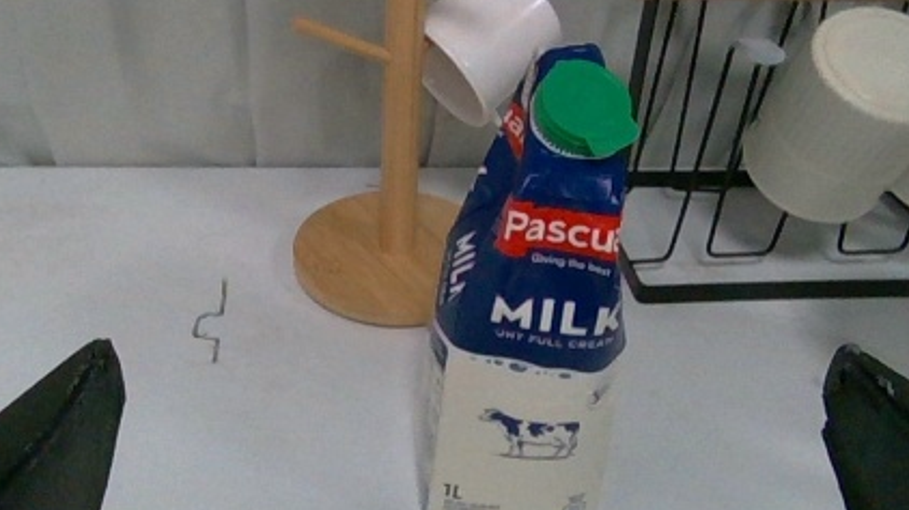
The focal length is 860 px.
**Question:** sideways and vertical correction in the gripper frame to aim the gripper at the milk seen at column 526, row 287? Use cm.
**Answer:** 4.0 to the right / 10.6 down

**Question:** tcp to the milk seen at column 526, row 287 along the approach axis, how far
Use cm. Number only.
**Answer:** 15.0

